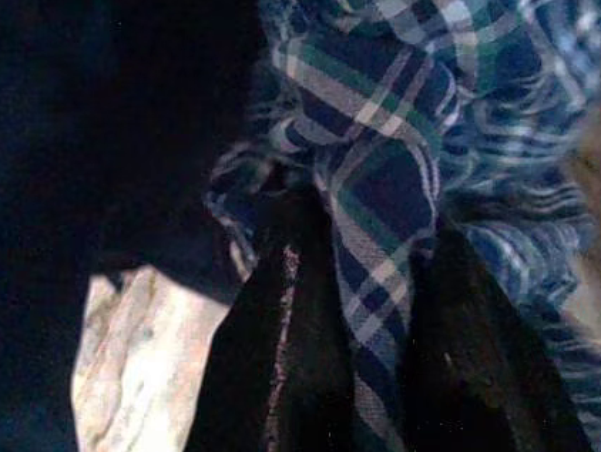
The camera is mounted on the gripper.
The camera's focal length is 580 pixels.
How far away does the spot at pixel (x=415, y=106) sit from the point where this was shot?
About 75 millimeters.

the spot at pixel (x=584, y=73) further than 55 millimeters from cam
Write 1 for yes and 0 for no.
1

How far is the spot at pixel (x=249, y=197) from where the picture was taken?
About 98 millimeters.

The spot at pixel (x=412, y=73) and the spot at pixel (x=117, y=381): which of them is farther from the lens?
The spot at pixel (x=117, y=381).

